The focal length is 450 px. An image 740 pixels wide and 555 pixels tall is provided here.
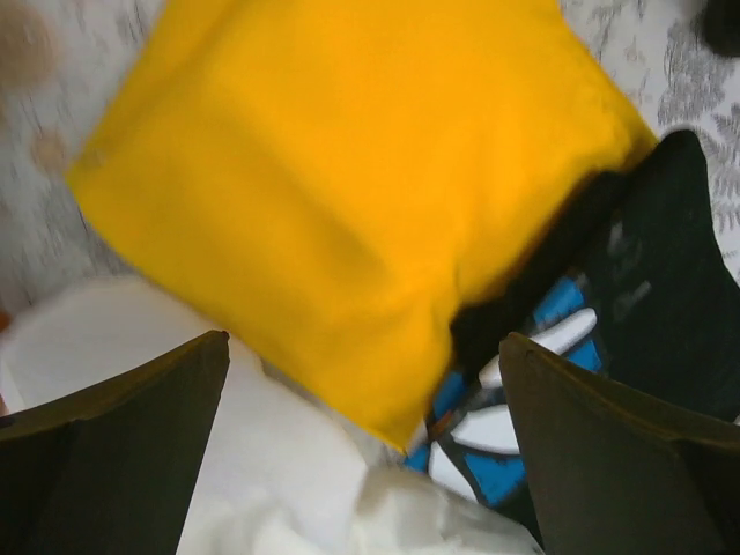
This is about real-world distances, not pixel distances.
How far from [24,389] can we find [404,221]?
0.20 meters

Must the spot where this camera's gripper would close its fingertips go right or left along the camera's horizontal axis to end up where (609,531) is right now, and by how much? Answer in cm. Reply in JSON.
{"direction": "right", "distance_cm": 4.7}

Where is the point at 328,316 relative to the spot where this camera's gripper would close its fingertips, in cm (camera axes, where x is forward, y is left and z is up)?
(8.1, 1.9, 0.2)

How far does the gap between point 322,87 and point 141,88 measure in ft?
0.27

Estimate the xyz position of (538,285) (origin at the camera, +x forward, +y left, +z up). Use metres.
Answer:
(0.242, -0.089, -0.001)

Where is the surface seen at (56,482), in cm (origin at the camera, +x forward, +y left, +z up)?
(6.9, 4.9, -3.1)

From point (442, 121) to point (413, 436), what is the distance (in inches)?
6.36

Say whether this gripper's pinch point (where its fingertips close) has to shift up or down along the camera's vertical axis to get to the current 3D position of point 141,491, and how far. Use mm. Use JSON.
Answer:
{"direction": "down", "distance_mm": 26}

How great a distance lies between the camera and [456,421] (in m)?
0.23

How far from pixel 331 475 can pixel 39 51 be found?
10.42 inches

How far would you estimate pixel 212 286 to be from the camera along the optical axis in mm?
222

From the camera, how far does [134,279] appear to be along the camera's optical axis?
0.749 ft

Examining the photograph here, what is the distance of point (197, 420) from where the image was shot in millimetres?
124

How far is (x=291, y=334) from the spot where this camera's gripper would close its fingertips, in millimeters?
91

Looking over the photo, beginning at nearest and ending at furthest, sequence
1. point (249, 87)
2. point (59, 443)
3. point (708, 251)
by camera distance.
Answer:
point (59, 443) < point (249, 87) < point (708, 251)

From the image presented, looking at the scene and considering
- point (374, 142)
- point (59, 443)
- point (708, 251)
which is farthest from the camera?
point (708, 251)

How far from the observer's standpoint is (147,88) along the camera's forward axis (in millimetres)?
199

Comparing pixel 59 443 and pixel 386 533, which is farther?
pixel 386 533

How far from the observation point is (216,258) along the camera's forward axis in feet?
0.71

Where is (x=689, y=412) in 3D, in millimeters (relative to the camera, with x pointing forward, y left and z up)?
(84, -60, -24)

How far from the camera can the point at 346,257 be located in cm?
22.2

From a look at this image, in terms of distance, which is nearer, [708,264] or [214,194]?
[214,194]

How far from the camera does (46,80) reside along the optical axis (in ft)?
0.77

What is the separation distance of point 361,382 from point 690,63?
11.04 inches

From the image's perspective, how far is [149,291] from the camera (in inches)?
8.91

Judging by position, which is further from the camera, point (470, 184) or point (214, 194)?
point (470, 184)

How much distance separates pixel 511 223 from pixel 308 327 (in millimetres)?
125
